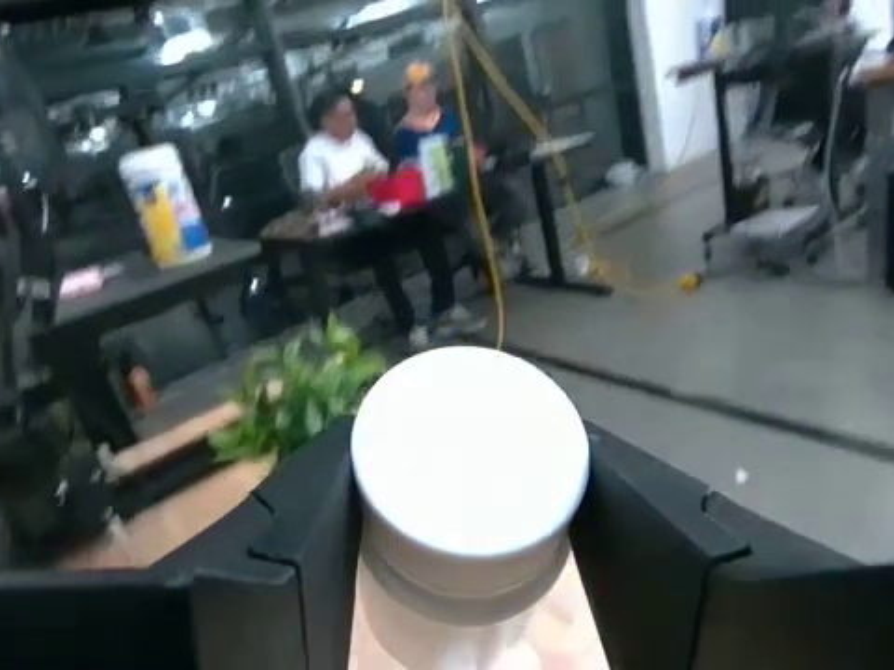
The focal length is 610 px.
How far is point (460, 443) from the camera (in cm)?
7.9
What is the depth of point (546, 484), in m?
0.077
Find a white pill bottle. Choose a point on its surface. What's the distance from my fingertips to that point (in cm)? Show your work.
Where the fingertips would meet: at (473, 441), depth: about 10.9 cm
White pill bottle: at (468, 488), depth: about 7.6 cm
Forward = object depth - fingertip depth = 7.6 - 10.9 = -3.3 cm
Right of the fingertips: about -0.4 cm
Down from the fingertips: about 0.0 cm
Straight-line distance = sqrt(forward^2 + right^2 + down^2) = sqrt((-3.3)^2 + (-0.4)^2 + 0.0^2) = 3.3 cm
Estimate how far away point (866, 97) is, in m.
2.610
